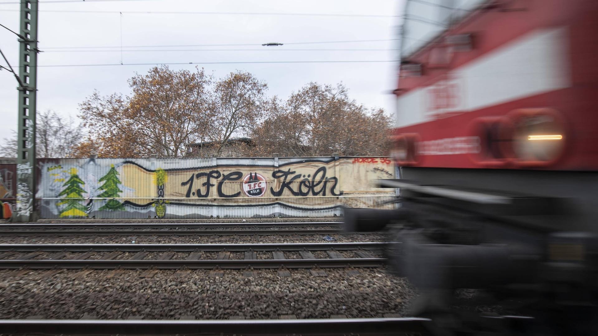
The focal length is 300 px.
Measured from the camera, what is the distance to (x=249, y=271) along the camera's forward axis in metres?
5.59

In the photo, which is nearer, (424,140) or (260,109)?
(424,140)

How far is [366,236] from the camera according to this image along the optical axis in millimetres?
8375

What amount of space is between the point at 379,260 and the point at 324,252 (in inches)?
56.1

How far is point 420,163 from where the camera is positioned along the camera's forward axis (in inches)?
136

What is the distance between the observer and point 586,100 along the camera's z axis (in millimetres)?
1591

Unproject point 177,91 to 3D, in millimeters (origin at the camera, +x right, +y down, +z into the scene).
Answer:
(-8356, -5296, 20422)

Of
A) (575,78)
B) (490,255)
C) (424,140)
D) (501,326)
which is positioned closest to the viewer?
(575,78)

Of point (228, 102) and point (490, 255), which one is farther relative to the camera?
point (228, 102)

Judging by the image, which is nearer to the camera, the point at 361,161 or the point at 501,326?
the point at 501,326

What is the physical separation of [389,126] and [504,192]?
2326cm

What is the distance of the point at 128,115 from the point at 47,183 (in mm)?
7495

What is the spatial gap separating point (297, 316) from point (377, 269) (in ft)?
7.76

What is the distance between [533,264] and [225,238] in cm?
741

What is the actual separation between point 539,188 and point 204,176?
12.4 m

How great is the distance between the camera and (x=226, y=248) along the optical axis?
6945 mm

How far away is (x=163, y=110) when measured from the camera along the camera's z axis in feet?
65.7

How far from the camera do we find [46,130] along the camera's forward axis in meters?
24.8

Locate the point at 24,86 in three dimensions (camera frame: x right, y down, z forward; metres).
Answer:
(-11.12, -3.32, 12.02)

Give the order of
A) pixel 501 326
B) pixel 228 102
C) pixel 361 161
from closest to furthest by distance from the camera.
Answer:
pixel 501 326 → pixel 361 161 → pixel 228 102

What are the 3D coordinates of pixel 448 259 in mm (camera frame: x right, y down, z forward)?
(976, 597, 1934)

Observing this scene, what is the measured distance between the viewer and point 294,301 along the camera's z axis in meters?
4.35

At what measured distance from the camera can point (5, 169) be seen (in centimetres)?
1284
